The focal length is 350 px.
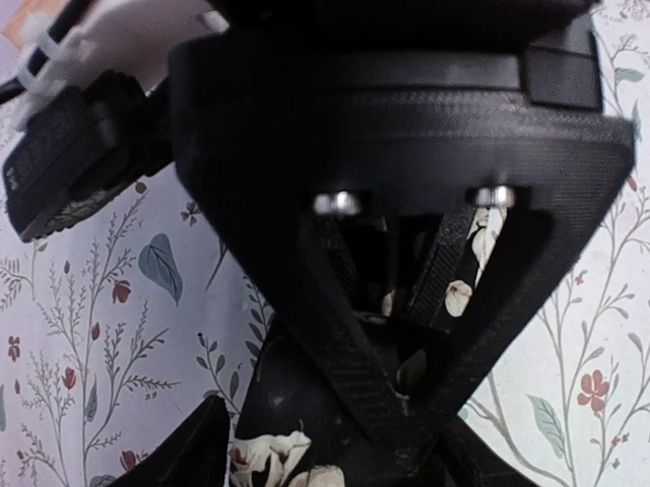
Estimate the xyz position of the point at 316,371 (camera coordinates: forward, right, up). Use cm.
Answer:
(7.3, -0.1, -3.0)

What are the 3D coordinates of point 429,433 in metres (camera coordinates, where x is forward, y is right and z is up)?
(0.068, 0.024, -0.044)

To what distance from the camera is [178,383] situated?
0.121m

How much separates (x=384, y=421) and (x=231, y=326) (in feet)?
0.249

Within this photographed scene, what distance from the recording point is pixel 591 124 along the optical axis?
0.034m

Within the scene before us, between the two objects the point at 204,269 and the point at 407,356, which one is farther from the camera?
the point at 204,269

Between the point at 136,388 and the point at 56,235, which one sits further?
the point at 56,235

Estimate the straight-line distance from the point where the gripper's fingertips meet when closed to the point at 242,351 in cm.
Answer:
4.2

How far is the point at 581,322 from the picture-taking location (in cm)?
10.0

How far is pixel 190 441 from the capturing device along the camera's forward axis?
0.066 metres

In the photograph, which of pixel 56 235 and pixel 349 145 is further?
pixel 56 235

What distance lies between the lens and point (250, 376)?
117 millimetres

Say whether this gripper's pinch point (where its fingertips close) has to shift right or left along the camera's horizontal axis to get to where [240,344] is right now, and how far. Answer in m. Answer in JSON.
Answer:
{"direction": "left", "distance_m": 0.031}

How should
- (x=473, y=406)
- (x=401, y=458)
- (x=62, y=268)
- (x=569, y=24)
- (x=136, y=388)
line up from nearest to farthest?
(x=569, y=24) < (x=401, y=458) < (x=473, y=406) < (x=136, y=388) < (x=62, y=268)

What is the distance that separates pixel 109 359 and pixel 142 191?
82mm

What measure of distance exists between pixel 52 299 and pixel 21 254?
0.178ft

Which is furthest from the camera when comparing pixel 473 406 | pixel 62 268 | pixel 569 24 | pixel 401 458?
pixel 62 268

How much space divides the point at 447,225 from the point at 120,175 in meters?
0.082

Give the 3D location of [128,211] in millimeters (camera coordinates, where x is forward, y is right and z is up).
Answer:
(153, -96, 13)

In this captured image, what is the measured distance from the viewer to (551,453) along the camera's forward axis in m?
0.087

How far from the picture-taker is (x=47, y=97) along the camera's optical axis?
0.163ft

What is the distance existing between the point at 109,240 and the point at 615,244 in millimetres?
229

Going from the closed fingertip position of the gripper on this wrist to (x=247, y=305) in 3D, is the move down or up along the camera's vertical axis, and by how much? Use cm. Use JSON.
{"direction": "up", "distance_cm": 2.7}

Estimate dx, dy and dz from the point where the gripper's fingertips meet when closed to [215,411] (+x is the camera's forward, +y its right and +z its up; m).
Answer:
(-0.013, -0.028, 0.006)

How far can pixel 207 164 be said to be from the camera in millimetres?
39

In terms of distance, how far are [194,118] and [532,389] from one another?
0.125 m

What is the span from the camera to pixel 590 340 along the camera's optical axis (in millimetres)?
97
